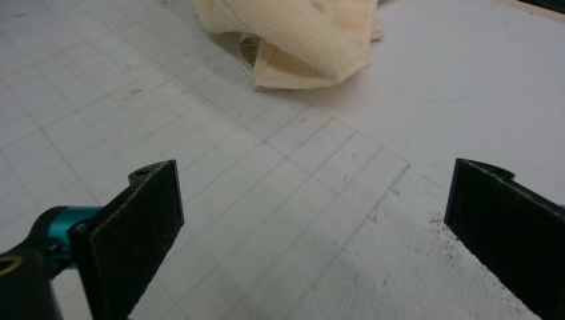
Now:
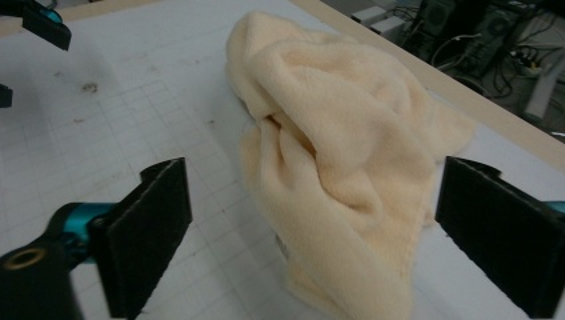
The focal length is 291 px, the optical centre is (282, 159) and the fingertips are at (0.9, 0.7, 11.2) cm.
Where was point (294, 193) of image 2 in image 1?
out of view
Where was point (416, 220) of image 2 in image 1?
[365, 28]
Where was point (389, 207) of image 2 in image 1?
[340, 20]
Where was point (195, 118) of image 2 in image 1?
[145, 1]
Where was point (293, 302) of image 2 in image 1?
[265, 100]
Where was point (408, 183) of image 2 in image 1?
[354, 2]
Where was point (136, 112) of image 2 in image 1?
[83, 4]
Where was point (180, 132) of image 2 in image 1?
[132, 12]
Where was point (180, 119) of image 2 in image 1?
[130, 4]
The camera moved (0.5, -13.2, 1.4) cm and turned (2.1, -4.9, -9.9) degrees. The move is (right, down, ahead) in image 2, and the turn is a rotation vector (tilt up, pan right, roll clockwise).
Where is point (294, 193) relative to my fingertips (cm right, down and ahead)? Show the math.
In image 1: out of view, so can't triangulate
Estimated depth ≈ 17.5 cm
Right of the camera = (x - centre x) * depth / focal length = (294 - 282) * 17.5 / 291 = 0.7 cm
Down from the camera = (y - centre y) * depth / focal length = (193 - 159) * 17.5 / 291 = 2.0 cm
Offset = (right, down, depth) - fingertips = (0.7, 2.0, 17.5) - (0.9, 0.7, 11.2) = (-0.2, 1.3, 6.3) cm
Between the fingers? no
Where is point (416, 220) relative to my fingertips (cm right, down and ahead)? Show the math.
In image 1: (365, 28)
Lens distortion: small
Corrected for the turn = (365, 28) rotated by (-2.1, 4.9, 9.9) degrees = (412, 55)
Parallax in y = 55 - 220 = -165 px
Pixels from centre = 55 - 159 = -104 px
Depth = (focal length * move down - pixels from centre * move ahead) / parallax = (291 * (-13.2) - (-104) * 1.4) / (-165) = (-3841.2 - (-145.6)) / (-165) = -3695.6 / (-165) = 22.4 cm
Right of the camera = (x - centre x) * depth / focal length = (416 - 282) * 22.4 / 291 = 10.3 cm
Down from the camera = (y - centre y) * depth / focal length = (220 - 159) * 22.4 / 291 = 4.7 cm
Offset = (right, down, depth) - fingertips = (10.3, 4.7, 22.4) - (0.9, 0.7, 11.2) = (9.4, 4.0, 11.2) cm
Between the fingers? no
